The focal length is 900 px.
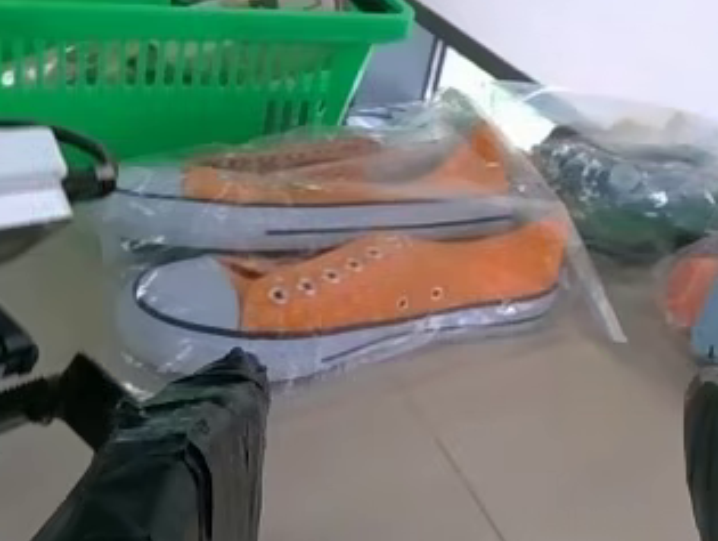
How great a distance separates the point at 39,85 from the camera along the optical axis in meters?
0.566

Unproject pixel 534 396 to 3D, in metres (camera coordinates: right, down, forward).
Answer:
(0.096, 0.069, 0.484)

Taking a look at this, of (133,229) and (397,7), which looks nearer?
(133,229)

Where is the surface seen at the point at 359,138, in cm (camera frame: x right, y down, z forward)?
(0.1, -8.1, 56.6)

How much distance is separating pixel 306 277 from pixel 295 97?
0.228 m

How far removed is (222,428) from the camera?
8.2cm

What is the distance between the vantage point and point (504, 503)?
41.5cm

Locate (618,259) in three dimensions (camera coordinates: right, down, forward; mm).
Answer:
(171, -7, 589)

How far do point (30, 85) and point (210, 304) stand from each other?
0.732 feet

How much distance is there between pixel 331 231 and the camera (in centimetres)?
49.9

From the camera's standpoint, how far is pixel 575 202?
571 mm

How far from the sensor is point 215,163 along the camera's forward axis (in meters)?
0.515

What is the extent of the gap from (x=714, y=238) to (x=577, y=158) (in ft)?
0.329

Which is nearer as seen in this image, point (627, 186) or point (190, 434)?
point (190, 434)

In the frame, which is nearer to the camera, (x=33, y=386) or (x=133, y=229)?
(x=33, y=386)

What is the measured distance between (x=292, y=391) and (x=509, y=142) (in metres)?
0.224

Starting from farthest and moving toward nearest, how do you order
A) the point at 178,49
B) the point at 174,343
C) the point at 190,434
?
the point at 178,49, the point at 174,343, the point at 190,434

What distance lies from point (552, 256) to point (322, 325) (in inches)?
6.18

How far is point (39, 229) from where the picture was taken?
254mm

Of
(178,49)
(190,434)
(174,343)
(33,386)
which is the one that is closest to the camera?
(190,434)

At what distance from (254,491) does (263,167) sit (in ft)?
1.417

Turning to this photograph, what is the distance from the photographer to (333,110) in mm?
669

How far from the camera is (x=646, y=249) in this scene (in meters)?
0.585
